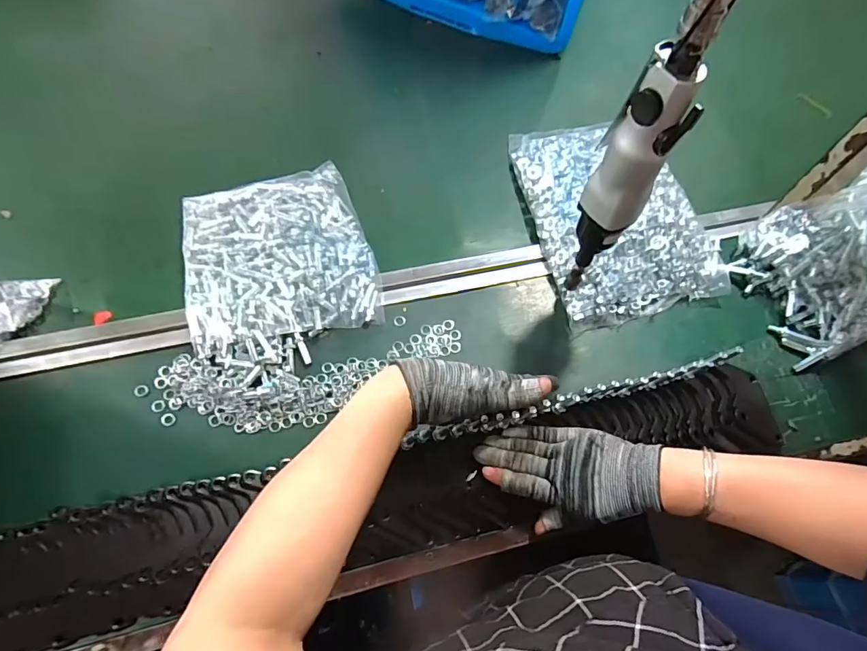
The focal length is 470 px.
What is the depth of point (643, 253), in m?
0.540
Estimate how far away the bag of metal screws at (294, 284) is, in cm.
51.3
